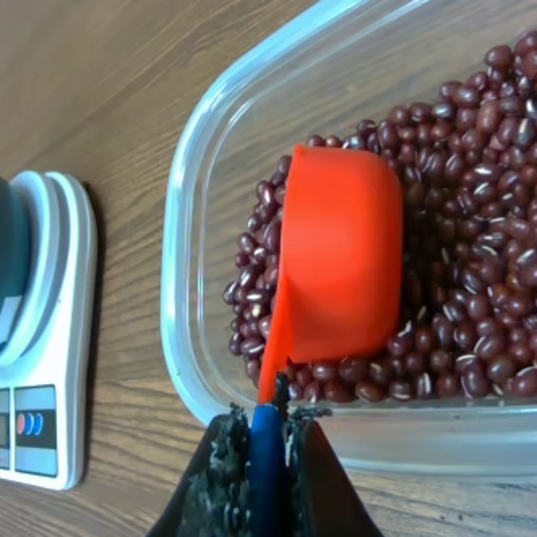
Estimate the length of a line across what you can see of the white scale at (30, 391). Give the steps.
Physical span ≈ 20.4 cm
Edges: (26, 482), (44, 174)
Span in pixels = sqrt((44 - 26)^2 + (482 - 174)^2) = 309 px
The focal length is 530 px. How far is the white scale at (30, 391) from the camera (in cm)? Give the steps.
Distance = focal length * physical span / span in pixels = 530 * 20.4 / 309 = 35.0 cm
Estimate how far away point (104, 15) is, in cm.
45.3
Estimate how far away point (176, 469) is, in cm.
26.3
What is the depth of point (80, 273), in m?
0.341
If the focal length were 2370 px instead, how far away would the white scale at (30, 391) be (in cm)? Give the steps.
Distance = focal length * physical span / span in pixels = 2370 * 20.4 / 309 = 156.5 cm
